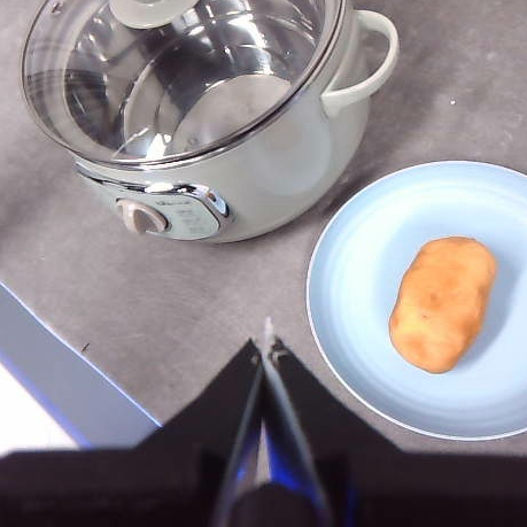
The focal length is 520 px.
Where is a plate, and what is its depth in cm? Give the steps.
Location: (348, 263)
Edge pixels: (462, 161), (462, 440)
Apparent size = 440 - 161 = 279 px
Real size ≈ 19.8 cm
Depth = focal length * real size / apparent size = 520 * 19.8 / 279 = 36.9 cm
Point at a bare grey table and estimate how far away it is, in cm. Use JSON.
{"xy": [176, 309], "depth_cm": 43.9}
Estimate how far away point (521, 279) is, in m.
0.366
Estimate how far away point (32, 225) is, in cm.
51.7
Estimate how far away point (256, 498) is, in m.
0.079
